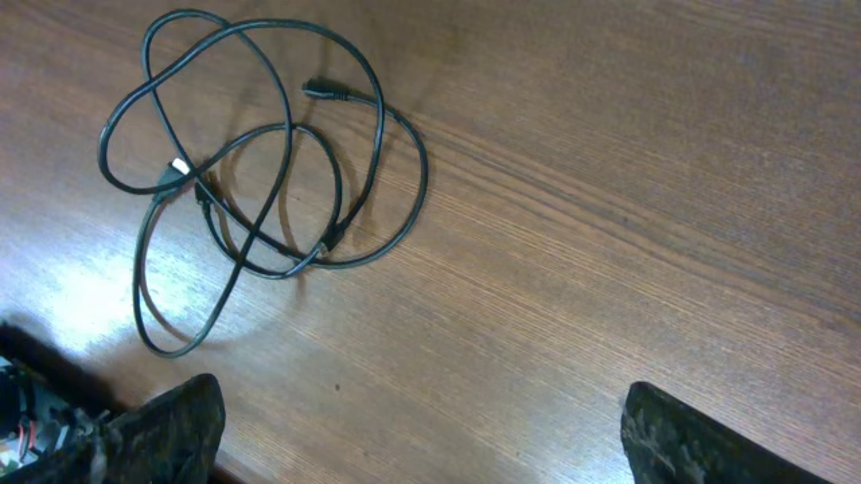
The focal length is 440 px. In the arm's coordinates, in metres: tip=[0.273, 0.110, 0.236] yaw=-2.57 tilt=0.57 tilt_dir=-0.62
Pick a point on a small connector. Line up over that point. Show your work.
Small connector: at (320, 88)
Spot straight below the gripper: (501, 316)
Error right in the image: about -0.155 m
Error up in the image: about 0.196 m
Image right, in the arm's axes = (cos(yaw), sin(yaw)) = (cos(-2.57), sin(-2.57)) = (-0.841, -0.541)
Image up, in the arm's axes = (-sin(yaw), cos(yaw)) = (0.541, -0.841)
Move = error right * image right + error up * image up = -0.155 * (-0.841, -0.541) + 0.196 * (0.541, -0.841) = (0.236, -0.081) m
New position = tip + move = (0.273, 0.110) + (0.236, -0.081) = (0.509, 0.029) m
Distance to move = sqrt(0.236^2 + (-0.081)^2) = 0.250 m
Already lined up (within 0.02 m)? 0.250 >= 0.02, so no
